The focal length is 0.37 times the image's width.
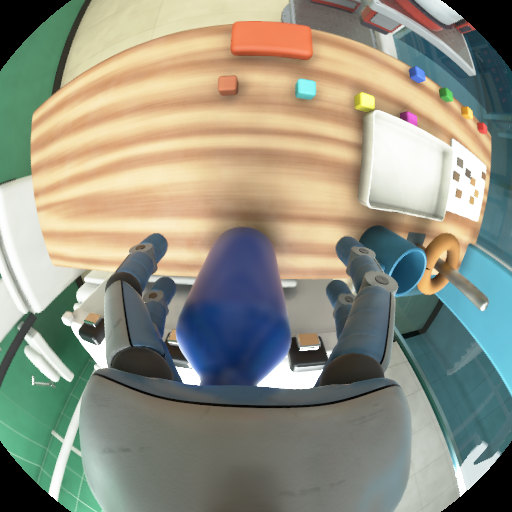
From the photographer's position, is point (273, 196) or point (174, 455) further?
point (273, 196)

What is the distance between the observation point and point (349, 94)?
16.3cm

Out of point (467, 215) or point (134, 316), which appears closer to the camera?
point (134, 316)

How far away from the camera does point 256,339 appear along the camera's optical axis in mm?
106

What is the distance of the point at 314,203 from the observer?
0.766 ft

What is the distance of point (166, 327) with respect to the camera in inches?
12.36

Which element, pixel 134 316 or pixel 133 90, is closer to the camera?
pixel 134 316

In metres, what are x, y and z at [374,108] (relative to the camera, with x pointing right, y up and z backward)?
(0.147, 0.184, -0.153)

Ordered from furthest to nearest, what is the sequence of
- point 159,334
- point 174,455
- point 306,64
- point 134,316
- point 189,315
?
point 306,64, point 189,315, point 159,334, point 134,316, point 174,455

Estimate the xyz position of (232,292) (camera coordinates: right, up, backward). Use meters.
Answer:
(-0.015, -0.023, -0.120)

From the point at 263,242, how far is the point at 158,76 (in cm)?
27.2

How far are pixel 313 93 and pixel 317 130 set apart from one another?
0.161ft

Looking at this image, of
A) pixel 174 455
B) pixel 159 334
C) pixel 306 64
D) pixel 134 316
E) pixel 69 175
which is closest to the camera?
pixel 174 455

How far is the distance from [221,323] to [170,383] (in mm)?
73

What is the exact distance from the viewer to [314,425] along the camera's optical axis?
22mm

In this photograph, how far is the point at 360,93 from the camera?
14.7 cm

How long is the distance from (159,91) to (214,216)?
196 millimetres

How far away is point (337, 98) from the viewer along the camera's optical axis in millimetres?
168

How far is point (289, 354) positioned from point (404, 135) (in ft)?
1.224

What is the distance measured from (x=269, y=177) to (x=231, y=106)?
0.340 ft

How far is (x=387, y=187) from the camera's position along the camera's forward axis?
0.215m

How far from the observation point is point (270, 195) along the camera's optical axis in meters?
0.230

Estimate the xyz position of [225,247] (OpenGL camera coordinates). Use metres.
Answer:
(-0.030, 0.008, -0.187)
